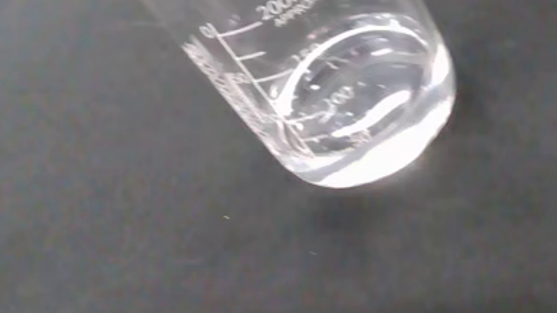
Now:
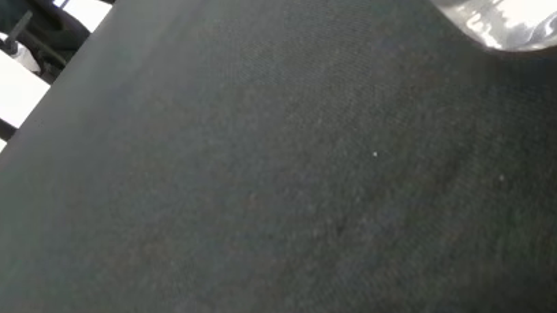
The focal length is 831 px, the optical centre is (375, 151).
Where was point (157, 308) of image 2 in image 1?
[56, 296]
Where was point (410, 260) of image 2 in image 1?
[264, 290]
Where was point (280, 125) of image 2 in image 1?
[135, 172]
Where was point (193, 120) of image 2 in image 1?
[29, 140]
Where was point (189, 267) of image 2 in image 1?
[78, 269]
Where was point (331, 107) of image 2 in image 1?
[181, 171]
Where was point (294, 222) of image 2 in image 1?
[171, 252]
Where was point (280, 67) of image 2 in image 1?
[119, 119]
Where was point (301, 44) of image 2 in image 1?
[136, 104]
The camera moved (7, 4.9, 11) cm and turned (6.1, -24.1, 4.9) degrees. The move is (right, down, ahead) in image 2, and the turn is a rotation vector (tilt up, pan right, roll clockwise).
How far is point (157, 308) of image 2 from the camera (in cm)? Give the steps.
Same point in image 1: (56, 296)
Lens distortion: small
With the camera's turn undone = (56, 296) rotated by (-6.1, 24.1, -4.9) degrees = (433, 389)
Shift in x = 433 − 157 = 276 px
Pixels from centre = 433 − 375 = 58 px
Depth = (focal length × move right − pixels from centre × move ahead) ÷ shift = (831 × 7 − 58 × 11) ÷ 276 = (5817 − 638) ÷ 276 = 5179 ÷ 276 = 18.8 cm
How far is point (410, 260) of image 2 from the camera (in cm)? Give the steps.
Same point in image 1: (264, 290)
Lens distortion: small
With the camera's turn undone = (264, 290) rotated by (-6.1, 24.1, -4.9) degrees = (640, 385)
Shift in x = 640 − 410 = 230 px
Pixels from centre = 640 − 375 = 265 px
Depth = (focal length × move right − pixels from centre × move ahead) ÷ shift = (831 × 7 − 265 × 11) ÷ 230 = (5817 − 2915) ÷ 230 = 2902 ÷ 230 = 12.6 cm
